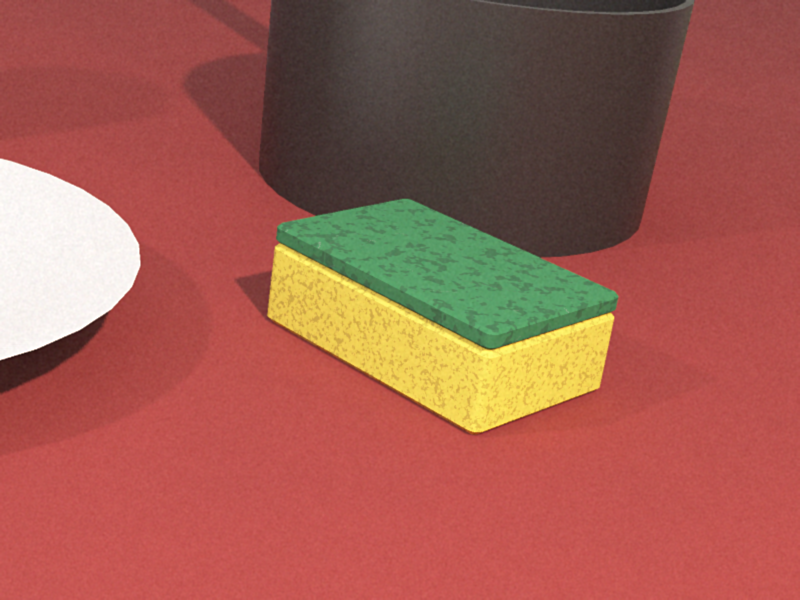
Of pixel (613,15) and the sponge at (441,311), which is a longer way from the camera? pixel (613,15)
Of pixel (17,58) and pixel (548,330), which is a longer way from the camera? pixel (17,58)
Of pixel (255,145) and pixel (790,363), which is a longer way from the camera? pixel (255,145)
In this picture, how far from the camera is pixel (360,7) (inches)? 20.8 inches
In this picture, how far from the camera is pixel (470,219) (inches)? 21.5 inches
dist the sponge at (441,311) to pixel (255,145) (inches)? 9.9 inches
